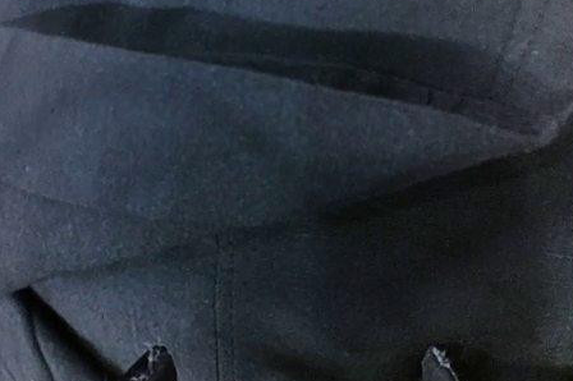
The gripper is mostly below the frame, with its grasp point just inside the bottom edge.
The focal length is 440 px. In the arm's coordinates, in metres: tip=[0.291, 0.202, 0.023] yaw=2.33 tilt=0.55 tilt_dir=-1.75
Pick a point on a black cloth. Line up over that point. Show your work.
Black cloth: at (303, 115)
Spot straight below the gripper: (298, 373)
Error right in the picture: about 0.003 m
Error up in the picture: about 0.060 m
Picture right, in the arm's axes = (cos(yaw), sin(yaw)) = (cos(2.33), sin(2.33)) = (-0.688, 0.725)
Picture up, in the arm's axes = (-sin(yaw), cos(yaw)) = (-0.725, -0.688)
Move = error right * picture right + error up * picture up = 0.003 * (-0.688, 0.725) + 0.060 * (-0.725, -0.688) = (-0.046, -0.039) m
New position = tip + move = (0.291, 0.202) + (-0.046, -0.039) = (0.245, 0.163) m
Distance to move = sqrt((-0.046)^2 + (-0.039)^2) = 0.060 m
Lined up before the move (within 0.02 m)? 0.060 >= 0.02, so no
